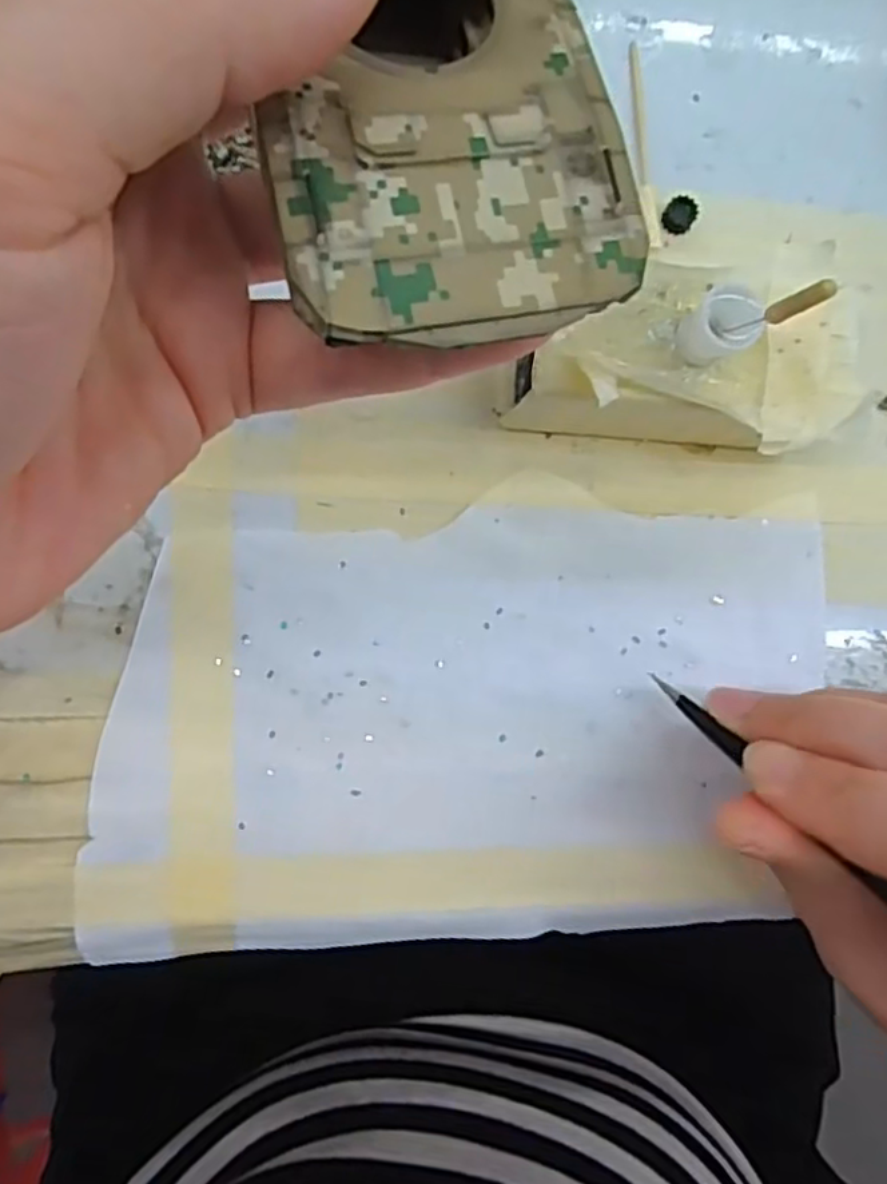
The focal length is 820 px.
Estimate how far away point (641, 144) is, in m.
0.224
